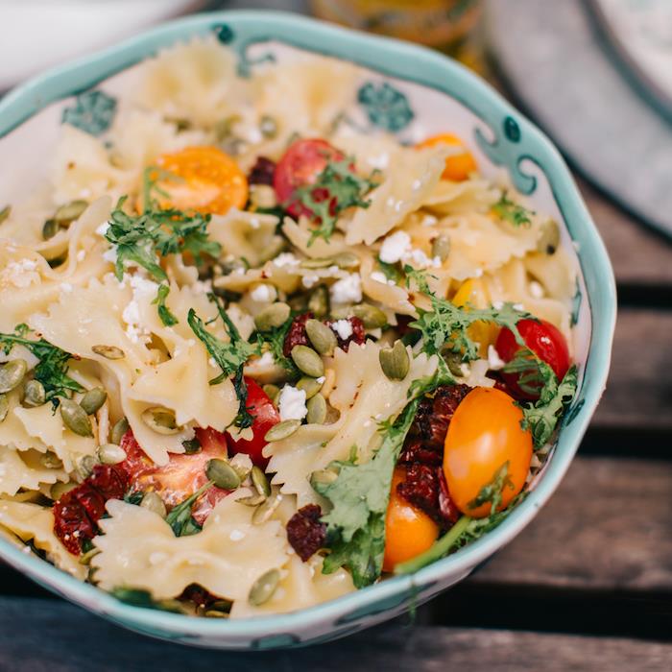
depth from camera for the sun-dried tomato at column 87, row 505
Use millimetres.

302 mm

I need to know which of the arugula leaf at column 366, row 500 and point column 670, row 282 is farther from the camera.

point column 670, row 282

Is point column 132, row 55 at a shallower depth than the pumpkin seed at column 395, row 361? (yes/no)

no

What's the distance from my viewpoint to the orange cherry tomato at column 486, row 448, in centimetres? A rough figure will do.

29 cm

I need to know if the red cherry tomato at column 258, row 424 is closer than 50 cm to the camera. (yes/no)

yes

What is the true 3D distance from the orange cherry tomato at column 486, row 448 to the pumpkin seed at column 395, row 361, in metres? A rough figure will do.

0.03 m

